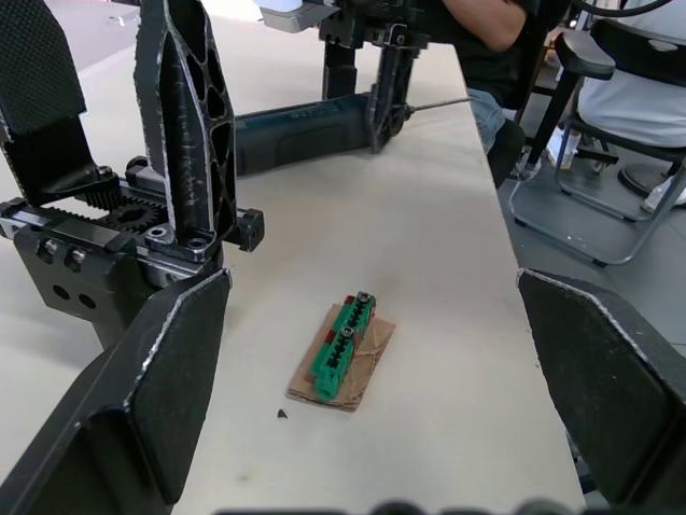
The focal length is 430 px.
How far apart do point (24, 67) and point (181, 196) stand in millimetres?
59

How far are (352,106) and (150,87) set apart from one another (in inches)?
8.36

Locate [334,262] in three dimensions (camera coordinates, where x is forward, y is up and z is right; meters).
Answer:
(0.226, -0.002, -0.005)

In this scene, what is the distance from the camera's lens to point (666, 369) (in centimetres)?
6.1

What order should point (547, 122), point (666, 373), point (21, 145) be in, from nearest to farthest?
point (666, 373) → point (21, 145) → point (547, 122)

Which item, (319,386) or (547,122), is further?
(547,122)

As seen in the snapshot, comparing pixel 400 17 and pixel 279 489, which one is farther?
pixel 400 17

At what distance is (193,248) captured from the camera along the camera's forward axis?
12.6 centimetres

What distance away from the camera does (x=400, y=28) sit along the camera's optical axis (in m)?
0.255

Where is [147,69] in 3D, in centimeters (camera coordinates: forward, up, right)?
(10.1, 4.5, -4.7)

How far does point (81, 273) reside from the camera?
4.80 inches

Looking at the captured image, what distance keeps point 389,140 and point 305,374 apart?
0.756 feet

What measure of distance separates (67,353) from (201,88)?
124mm

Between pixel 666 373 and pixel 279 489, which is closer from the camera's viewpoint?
pixel 666 373

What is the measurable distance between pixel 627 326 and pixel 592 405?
0.050 feet

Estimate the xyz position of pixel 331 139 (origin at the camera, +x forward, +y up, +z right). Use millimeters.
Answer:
(301, 83, -8)

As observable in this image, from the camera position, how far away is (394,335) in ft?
0.626

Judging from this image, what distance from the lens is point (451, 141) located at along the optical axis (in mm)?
356

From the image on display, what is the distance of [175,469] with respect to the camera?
0.223 feet

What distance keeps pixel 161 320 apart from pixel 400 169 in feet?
0.856

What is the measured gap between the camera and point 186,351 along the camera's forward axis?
0.075m

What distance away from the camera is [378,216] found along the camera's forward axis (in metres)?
0.263

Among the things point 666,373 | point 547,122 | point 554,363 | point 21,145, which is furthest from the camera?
point 547,122
